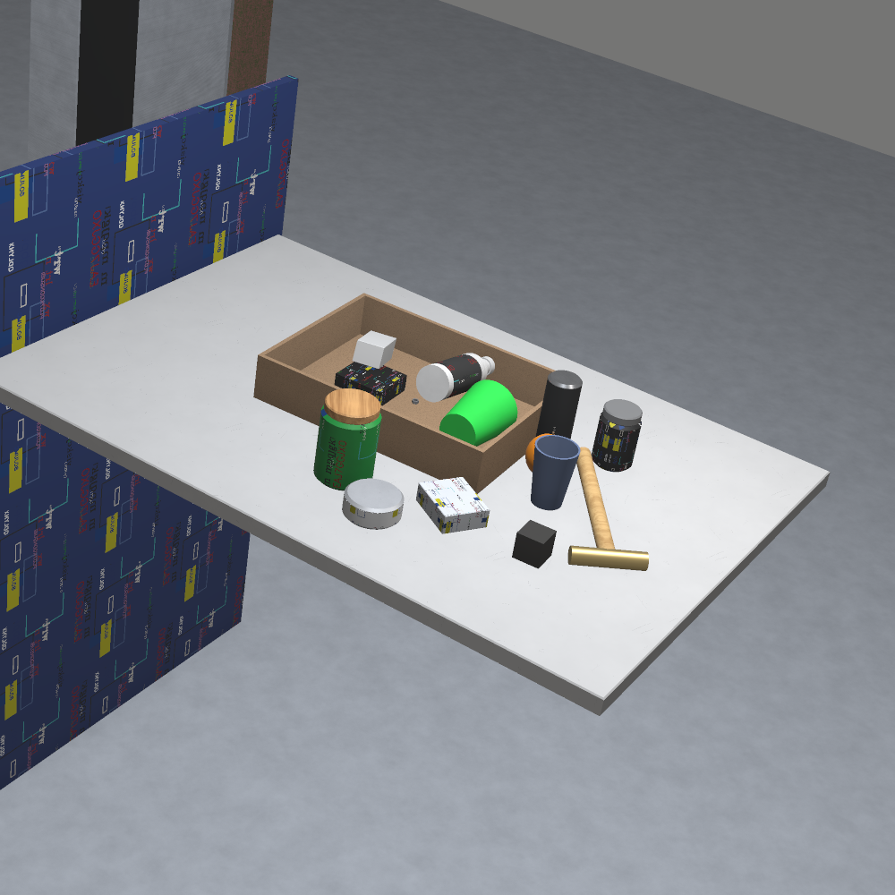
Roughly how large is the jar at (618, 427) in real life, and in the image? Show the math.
Actual size ≈ 11.0 cm
Endpoints: (609, 471), (625, 400)
Size in the image = sqrt((625 - 609)^2 + (471 - 400)^2) = 73 px
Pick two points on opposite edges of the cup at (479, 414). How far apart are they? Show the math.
Actual size ≈ 8.0 cm
Endpoints: (461, 398), (500, 433)
Size in the image = sqrt((500 - 461)^2 + (433 - 398)^2) = 52 px
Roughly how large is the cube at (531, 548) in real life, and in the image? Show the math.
Actual size ≈ 5.8 cm
Endpoints: (525, 563), (542, 524)
Size in the image = sqrt((542 - 525)^2 + (563 - 524)^2) = 43 px
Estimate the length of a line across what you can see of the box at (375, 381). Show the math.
Actual size ≈ 9.7 cm
Endpoints: (343, 368), (400, 392)
Size in the image = sqrt((400 - 343)^2 + (392 - 368)^2) = 62 px
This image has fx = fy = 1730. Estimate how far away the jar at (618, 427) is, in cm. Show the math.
Depth = focal length * actual size / size in the image = 1730 * 11.0 / 73 = 260.7 cm
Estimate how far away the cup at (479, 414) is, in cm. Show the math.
Depth = focal length * actual size / size in the image = 1730 * 8.0 / 52 = 266.2 cm
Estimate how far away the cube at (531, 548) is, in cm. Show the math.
Depth = focal length * actual size / size in the image = 1730 * 5.8 / 43 = 233.3 cm
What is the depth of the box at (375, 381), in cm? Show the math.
Depth = focal length * actual size / size in the image = 1730 * 9.7 / 62 = 270.7 cm
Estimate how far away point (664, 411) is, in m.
2.833
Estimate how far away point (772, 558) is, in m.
4.182
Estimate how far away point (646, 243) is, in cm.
568.3
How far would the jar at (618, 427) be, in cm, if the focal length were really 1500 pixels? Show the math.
Depth = focal length * actual size / size in the image = 1500 * 11.0 / 73 = 226.0 cm
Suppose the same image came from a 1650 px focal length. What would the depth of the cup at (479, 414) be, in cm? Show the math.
Depth = focal length * actual size / size in the image = 1650 * 8.0 / 52 = 253.8 cm
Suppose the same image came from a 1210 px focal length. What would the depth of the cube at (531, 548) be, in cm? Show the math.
Depth = focal length * actual size / size in the image = 1210 * 5.8 / 43 = 163.2 cm
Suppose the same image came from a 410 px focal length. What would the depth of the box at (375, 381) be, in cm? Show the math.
Depth = focal length * actual size / size in the image = 410 * 9.7 / 62 = 64.1 cm
